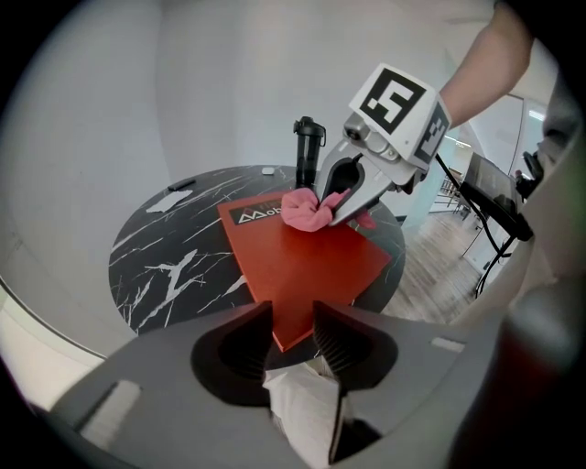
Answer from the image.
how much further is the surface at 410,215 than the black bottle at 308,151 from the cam About 115.6 cm
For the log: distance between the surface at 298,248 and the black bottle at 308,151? About 32.1 cm
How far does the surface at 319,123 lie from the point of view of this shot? About 74.7 cm
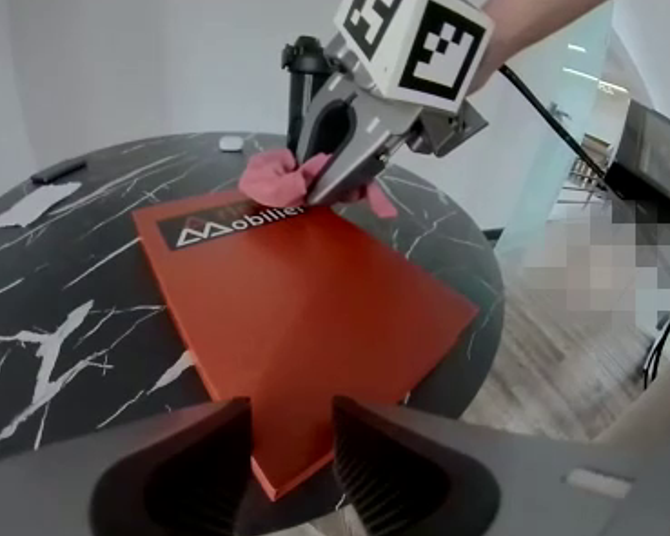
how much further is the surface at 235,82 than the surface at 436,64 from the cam About 59.5 cm
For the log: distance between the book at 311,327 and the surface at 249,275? About 5.2 cm
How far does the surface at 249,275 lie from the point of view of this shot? About 15.9 cm
